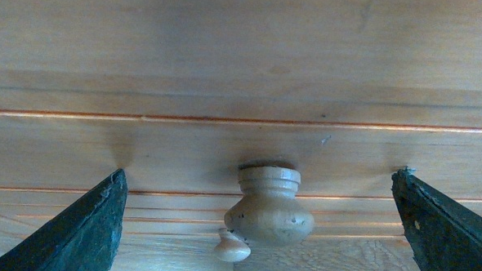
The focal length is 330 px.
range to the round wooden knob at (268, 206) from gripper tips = 1.6 cm
